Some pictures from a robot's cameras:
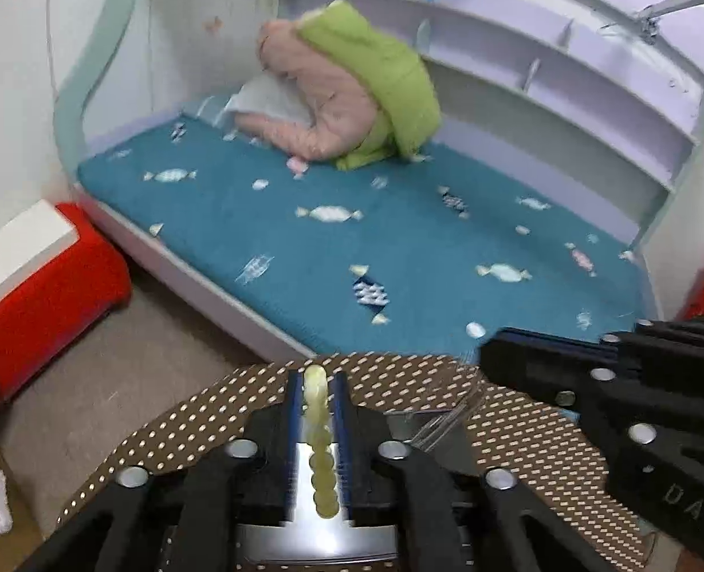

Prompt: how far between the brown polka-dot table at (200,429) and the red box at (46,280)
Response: 0.866 m

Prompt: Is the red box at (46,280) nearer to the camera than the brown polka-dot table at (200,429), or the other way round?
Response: the brown polka-dot table

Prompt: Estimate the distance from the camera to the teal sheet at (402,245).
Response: 0.910 m

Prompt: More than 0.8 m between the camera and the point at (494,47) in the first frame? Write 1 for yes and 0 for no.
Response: 1

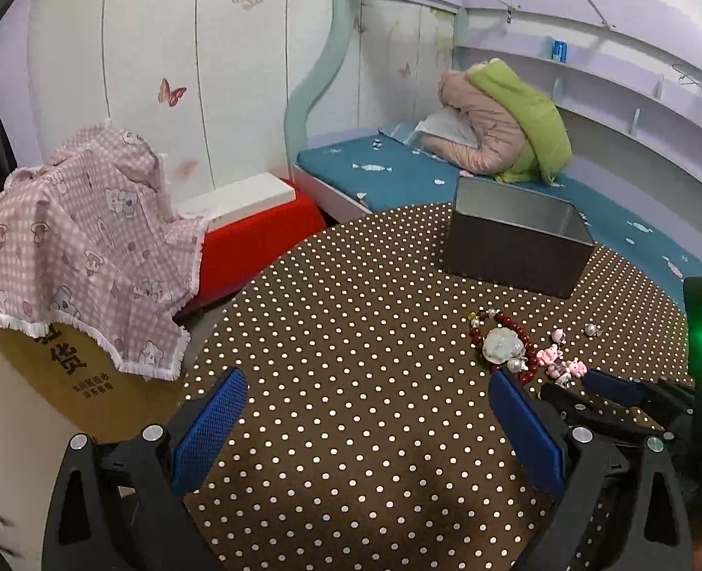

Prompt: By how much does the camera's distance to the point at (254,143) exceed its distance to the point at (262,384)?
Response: 1.034 m

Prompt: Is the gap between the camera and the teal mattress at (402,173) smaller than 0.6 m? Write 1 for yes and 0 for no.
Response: 0

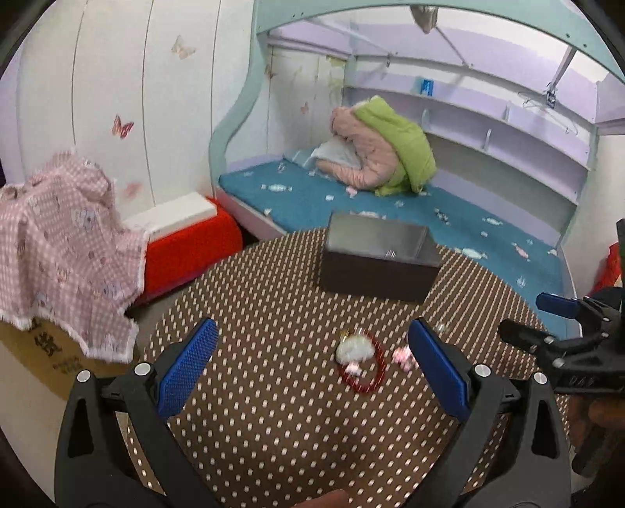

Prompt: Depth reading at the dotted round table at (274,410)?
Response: 0.177 m

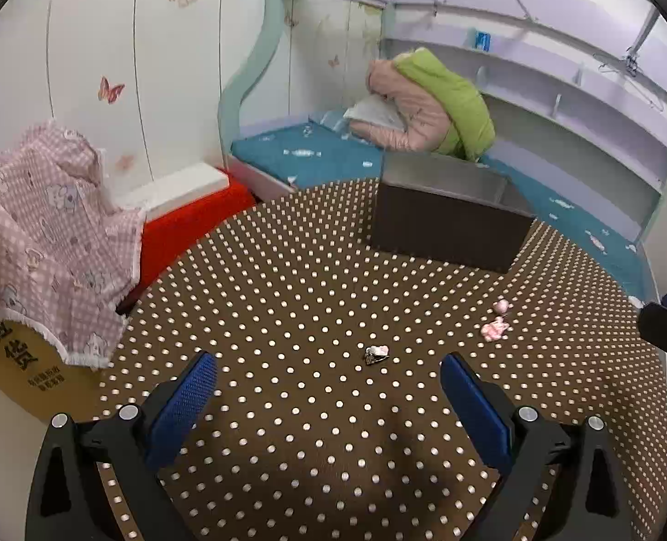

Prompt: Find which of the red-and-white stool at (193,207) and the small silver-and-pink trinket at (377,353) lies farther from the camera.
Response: the red-and-white stool

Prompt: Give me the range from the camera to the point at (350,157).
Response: 1.155 m

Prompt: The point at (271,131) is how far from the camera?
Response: 1.382 m

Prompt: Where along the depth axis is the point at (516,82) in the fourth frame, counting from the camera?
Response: 1.018 m

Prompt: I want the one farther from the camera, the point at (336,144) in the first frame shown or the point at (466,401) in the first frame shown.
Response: the point at (336,144) in the first frame shown

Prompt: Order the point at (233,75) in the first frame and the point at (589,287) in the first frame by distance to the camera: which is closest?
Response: the point at (589,287) in the first frame

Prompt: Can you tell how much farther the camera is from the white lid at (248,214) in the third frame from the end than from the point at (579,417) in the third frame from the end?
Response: 0.984 m

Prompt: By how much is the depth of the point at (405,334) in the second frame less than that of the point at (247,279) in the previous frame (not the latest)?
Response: 0.076 m

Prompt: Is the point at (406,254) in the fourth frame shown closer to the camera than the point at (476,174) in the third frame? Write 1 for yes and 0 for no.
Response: 1

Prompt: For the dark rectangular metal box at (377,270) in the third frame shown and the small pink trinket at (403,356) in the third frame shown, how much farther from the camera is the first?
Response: 0.045 m

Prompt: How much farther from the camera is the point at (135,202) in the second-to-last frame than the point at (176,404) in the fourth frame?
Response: 0.967 m

